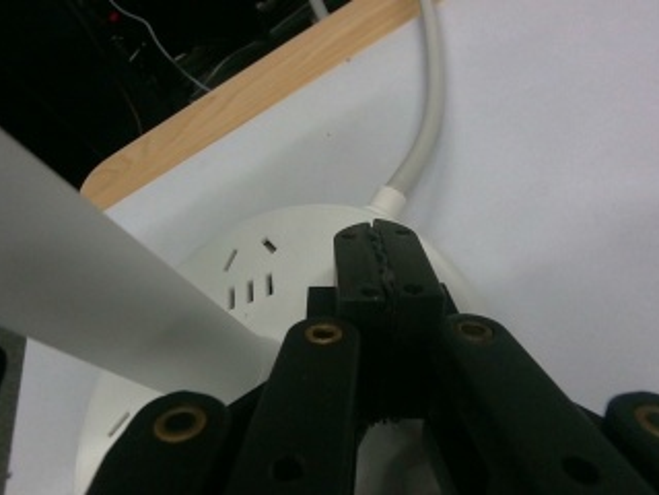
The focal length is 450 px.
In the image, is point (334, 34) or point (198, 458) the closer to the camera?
point (198, 458)

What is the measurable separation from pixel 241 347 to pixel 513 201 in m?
0.10

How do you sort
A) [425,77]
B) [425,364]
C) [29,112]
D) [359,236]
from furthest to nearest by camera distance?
[29,112] > [425,77] > [359,236] > [425,364]

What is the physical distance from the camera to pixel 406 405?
8.2 centimetres

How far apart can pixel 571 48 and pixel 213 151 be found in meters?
0.17

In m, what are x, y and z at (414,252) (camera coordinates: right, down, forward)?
(0.018, 0.001, 0.094)

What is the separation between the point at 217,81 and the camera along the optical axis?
61.01 inches

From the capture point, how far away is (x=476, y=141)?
0.17 m

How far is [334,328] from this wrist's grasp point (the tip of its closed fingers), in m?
0.04

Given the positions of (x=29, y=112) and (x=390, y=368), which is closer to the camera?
(x=390, y=368)

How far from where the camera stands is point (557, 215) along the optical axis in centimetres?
13.7

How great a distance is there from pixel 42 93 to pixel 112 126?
0.19m

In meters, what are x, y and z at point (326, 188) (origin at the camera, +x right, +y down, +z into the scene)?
(-0.001, -0.024, 0.185)

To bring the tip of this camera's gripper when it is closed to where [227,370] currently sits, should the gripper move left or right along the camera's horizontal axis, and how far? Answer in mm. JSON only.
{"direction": "left", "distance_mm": 29}

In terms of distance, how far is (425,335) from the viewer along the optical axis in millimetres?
80

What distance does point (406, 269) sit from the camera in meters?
0.09

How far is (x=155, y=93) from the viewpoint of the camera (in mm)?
1408

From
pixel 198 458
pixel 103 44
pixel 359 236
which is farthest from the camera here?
pixel 103 44

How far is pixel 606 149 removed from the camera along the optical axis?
0.14 m

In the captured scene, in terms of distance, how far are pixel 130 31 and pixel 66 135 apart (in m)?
0.53

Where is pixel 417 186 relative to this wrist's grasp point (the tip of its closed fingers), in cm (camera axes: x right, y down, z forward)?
(2.3, -3.0, 5.3)

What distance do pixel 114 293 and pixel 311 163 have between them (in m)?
0.14

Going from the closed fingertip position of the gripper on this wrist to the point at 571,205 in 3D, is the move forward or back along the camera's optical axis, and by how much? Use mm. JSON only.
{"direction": "forward", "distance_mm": 23}

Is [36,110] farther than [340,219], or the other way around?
[36,110]

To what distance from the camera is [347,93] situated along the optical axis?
0.21m

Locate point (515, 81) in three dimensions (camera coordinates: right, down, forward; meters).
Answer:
(0.073, -0.065, 0.175)

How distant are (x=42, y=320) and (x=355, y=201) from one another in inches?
4.85
